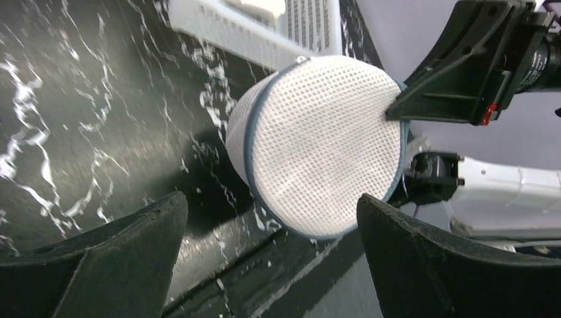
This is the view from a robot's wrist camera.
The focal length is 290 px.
[request] Estimate depth: point [18, 115].
[reply] Approx. 26.1 centimeters
[request] Estimate depth: point [267, 229].
[reply] Approx. 40.1 centimeters
[request] Estimate depth: point [318, 265].
[reply] Approx. 44.4 centimeters
[request] Estimate depth: point [452, 52].
[reply] Approx. 24.4 centimeters
[request] Estimate depth: point [339, 26].
[reply] Approx. 43.7 centimeters
[request] Estimate depth: point [454, 241].
[reply] Approx. 8.1 centimeters
[request] Give me the depth of point [504, 50].
[reply] Approx. 23.4 centimeters
